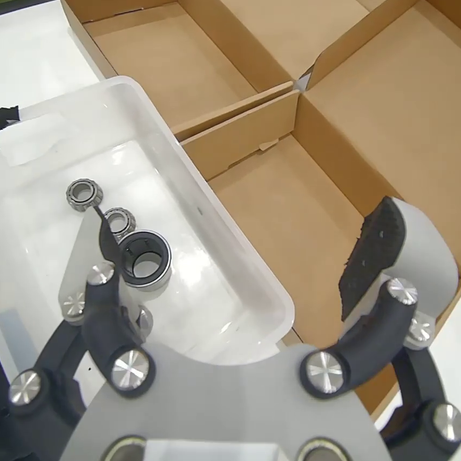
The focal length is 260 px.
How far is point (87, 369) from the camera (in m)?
0.244
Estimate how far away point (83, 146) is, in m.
0.313
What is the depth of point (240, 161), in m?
0.369
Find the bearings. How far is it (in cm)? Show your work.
Location: (85, 192)
Edges: (68, 201), (99, 187)
Apparent size = √((99 - 68)² + (201 - 187)²) = 34 px
Physical size ≈ 3.7 cm
Distance from the camera = focal length · physical size / apparent size = 260 · 3.7 / 34 = 28.3 cm
